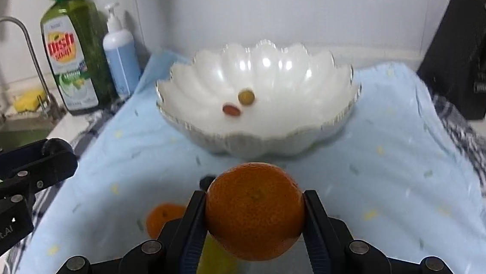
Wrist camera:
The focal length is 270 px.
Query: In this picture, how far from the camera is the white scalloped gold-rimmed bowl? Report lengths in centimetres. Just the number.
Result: 41.7
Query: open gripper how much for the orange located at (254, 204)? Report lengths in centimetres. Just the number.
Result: 3.9
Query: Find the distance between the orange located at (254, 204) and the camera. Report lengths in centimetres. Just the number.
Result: 9.7
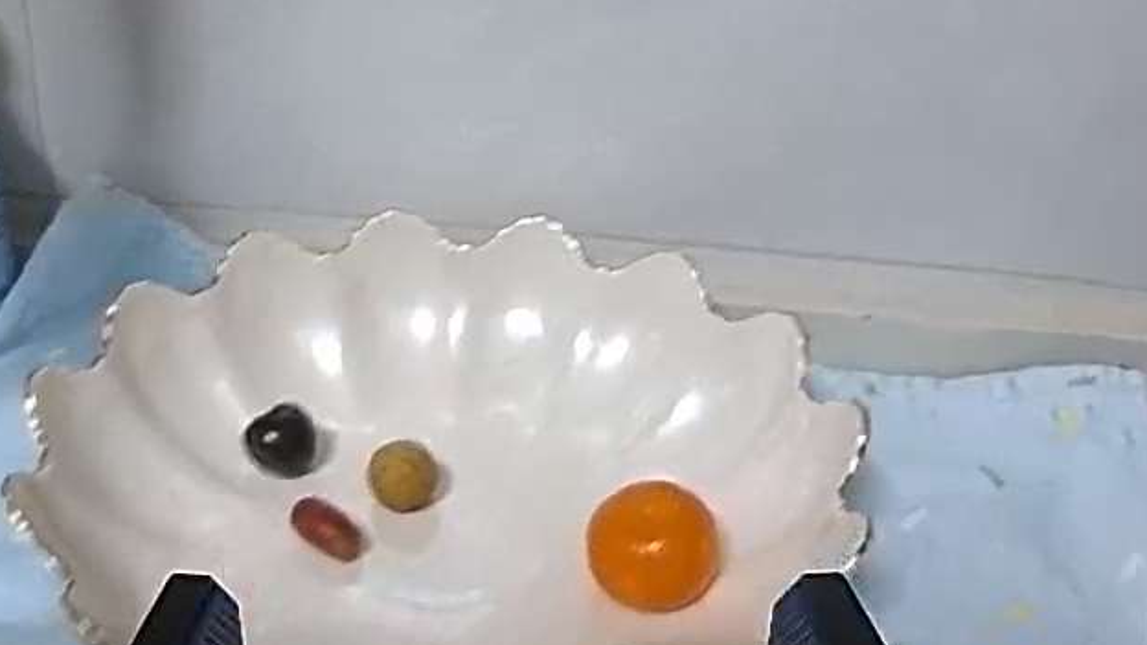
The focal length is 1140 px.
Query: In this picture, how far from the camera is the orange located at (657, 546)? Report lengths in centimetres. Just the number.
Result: 35.7
